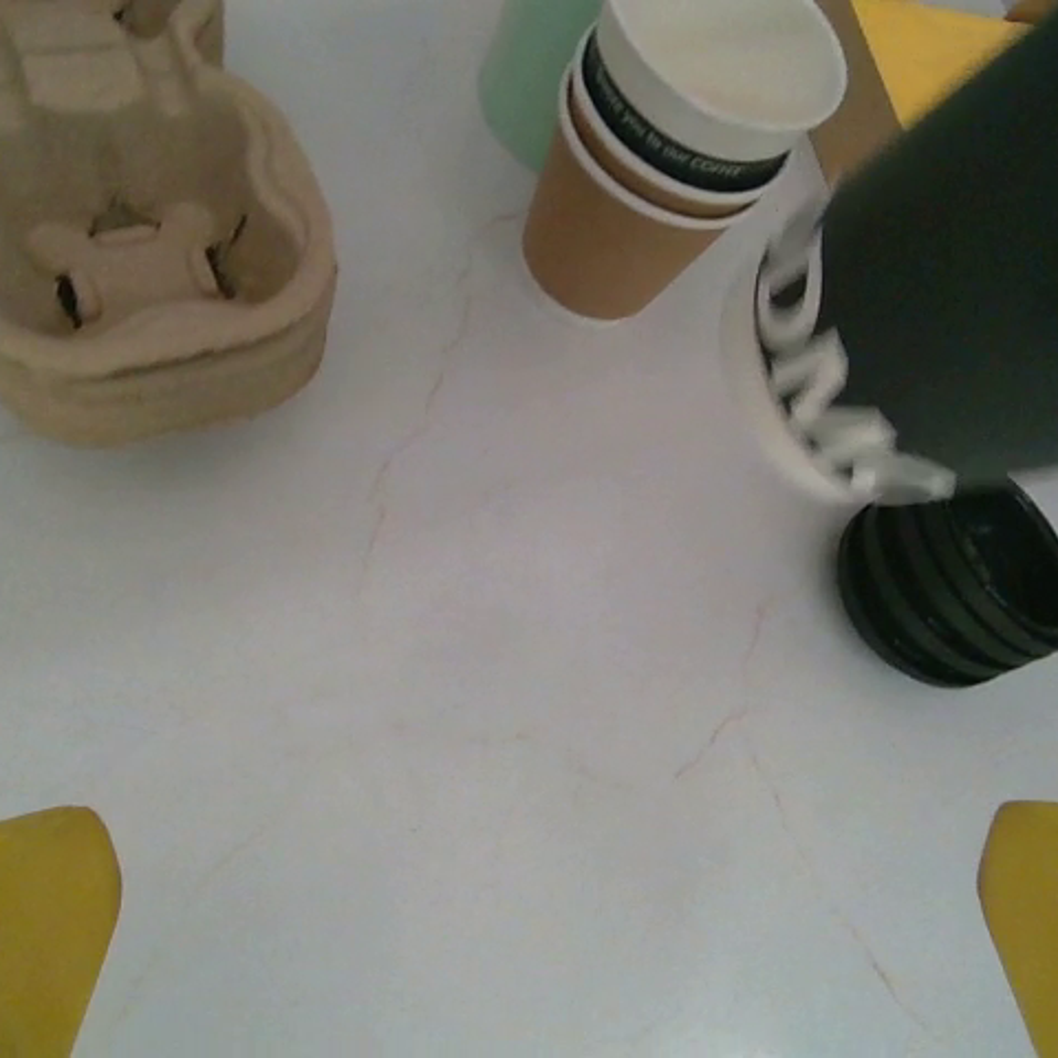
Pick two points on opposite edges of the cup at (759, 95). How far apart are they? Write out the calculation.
Actual size ≈ 7.7 cm
Opposite edges: (616, 95), (843, 95)
Apparent size = 843 - 616 = 227 px
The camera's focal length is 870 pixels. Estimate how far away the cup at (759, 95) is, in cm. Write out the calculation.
Depth = focal length * actual size / apparent size = 870 * 7.7 / 227 = 29.5 cm
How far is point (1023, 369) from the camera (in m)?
0.131
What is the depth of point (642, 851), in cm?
31.6
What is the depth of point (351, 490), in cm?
32.9
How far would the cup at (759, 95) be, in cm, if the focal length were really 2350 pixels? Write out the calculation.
Depth = focal length * actual size / apparent size = 2350 * 7.7 / 227 = 79.7 cm
